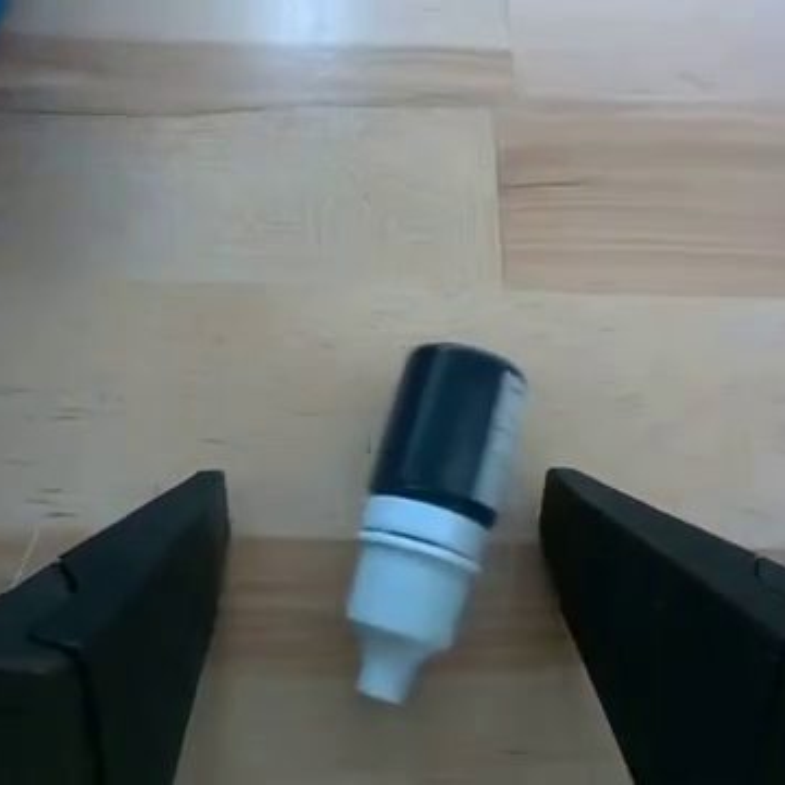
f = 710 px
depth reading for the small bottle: 3.7 inches
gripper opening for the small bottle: 0.6 inches
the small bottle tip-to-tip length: 1.9 inches
